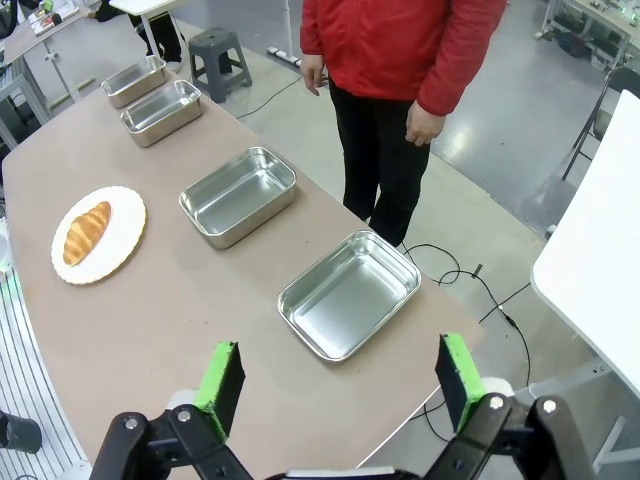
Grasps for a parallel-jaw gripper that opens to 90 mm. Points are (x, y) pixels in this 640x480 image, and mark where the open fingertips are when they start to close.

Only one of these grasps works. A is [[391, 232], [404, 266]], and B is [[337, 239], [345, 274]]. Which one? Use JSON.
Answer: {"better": "B", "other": "finger_hits_object"}

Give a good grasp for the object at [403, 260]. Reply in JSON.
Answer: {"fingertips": [[371, 309], [401, 333]]}

